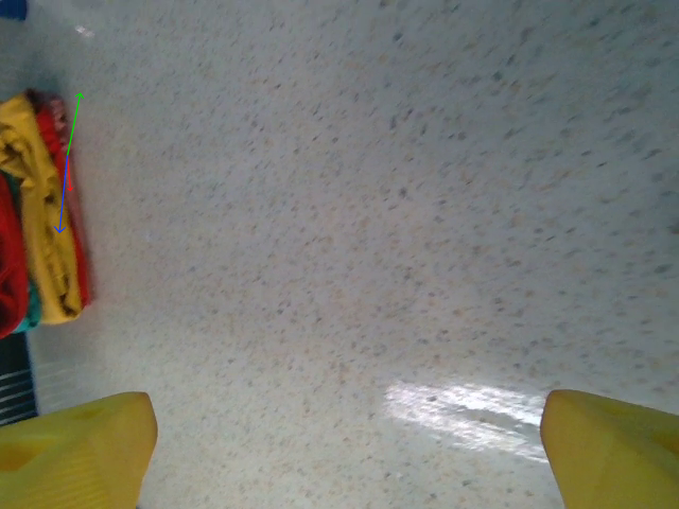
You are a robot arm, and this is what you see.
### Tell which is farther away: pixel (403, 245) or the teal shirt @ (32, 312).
teal shirt @ (32, 312)

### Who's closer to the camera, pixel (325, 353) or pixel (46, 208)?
pixel (325, 353)

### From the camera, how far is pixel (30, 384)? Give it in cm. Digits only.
71.0

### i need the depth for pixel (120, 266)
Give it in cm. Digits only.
39.3

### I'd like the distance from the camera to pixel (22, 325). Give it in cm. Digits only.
40.7

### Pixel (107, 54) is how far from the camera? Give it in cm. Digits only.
35.9

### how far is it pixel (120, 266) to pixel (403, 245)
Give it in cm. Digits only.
31.4

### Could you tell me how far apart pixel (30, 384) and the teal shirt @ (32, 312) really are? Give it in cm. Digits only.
41.0

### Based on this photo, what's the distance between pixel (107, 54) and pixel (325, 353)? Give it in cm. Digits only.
32.9

